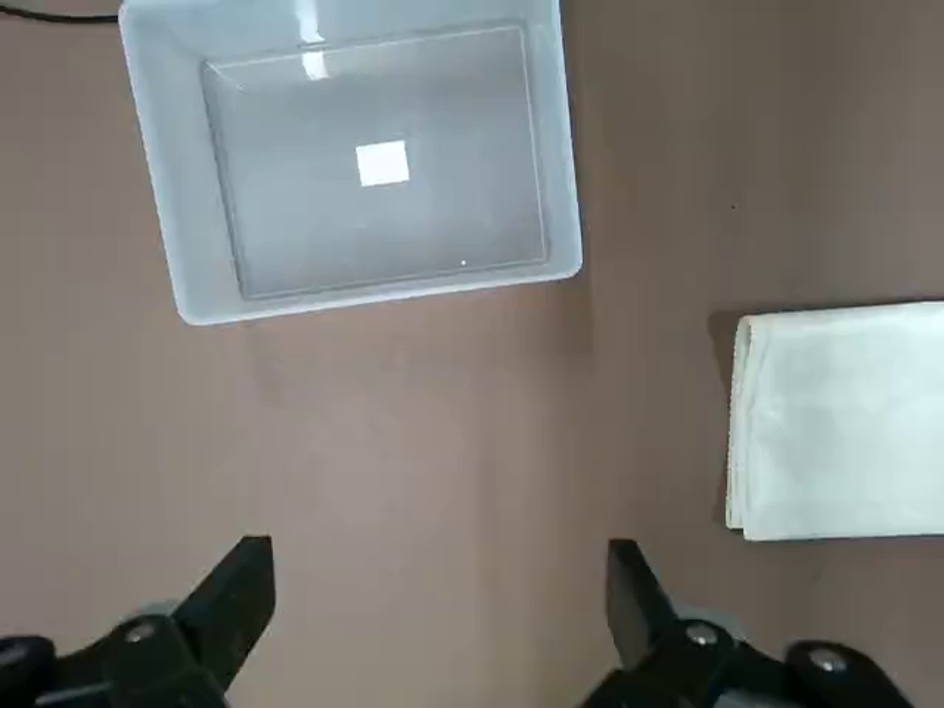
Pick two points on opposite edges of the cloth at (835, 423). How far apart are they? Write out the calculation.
Physical size ~ 22.8 cm
Edge pixels: (835, 310), (835, 536)
Apparent size = 536 - 310 = 226 px
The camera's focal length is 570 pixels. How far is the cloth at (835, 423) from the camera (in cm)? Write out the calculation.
Distance = focal length * physical size / apparent size = 570 * 22.8 / 226 = 57.5 cm
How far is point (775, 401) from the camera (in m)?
0.56
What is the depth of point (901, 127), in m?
0.52
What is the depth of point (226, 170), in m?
0.53
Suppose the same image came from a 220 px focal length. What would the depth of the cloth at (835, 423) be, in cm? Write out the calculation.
Distance = focal length * physical size / apparent size = 220 * 22.8 / 226 = 22.2 cm
